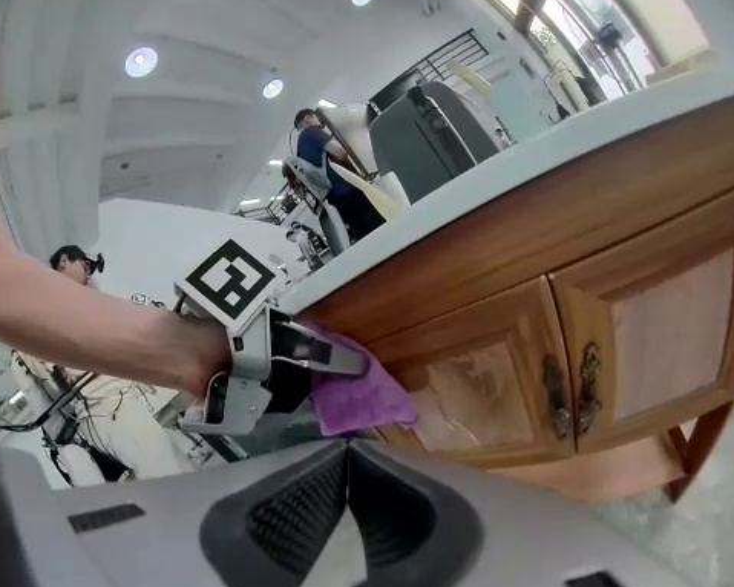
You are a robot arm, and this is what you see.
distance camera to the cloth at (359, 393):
22.5 centimetres
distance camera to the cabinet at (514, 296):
19.3 centimetres
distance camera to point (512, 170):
14.4 centimetres
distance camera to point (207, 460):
144.8 centimetres
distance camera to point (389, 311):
24.7 centimetres
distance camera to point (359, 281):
24.2 centimetres
